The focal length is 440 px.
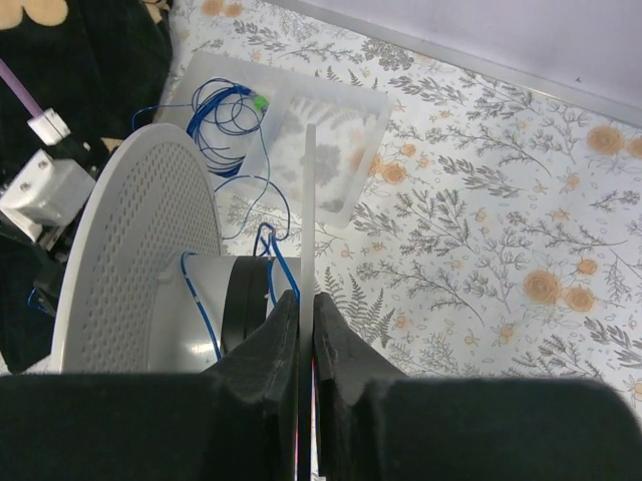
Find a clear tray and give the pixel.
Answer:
(342, 120)

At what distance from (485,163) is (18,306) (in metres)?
0.659

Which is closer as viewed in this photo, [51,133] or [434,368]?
[51,133]

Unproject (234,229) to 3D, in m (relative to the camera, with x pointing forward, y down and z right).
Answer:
(0.587, -0.014, -0.118)

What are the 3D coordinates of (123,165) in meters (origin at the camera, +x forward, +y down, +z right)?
(0.140, -0.024, -0.064)

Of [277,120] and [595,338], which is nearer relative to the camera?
[595,338]

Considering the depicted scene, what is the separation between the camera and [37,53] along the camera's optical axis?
48.1 centimetres

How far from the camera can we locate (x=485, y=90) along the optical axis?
1.914 feet

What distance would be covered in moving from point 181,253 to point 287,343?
10.9cm

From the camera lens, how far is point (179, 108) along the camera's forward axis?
640 mm

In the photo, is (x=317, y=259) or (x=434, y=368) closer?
(x=434, y=368)

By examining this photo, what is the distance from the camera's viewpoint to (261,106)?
614mm

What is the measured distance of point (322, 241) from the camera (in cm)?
56.2

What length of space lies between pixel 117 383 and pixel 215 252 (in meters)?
0.204

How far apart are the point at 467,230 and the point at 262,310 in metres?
0.418

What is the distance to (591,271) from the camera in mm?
497

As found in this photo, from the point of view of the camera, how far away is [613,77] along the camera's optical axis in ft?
1.742

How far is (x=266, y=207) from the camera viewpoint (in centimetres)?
58.9
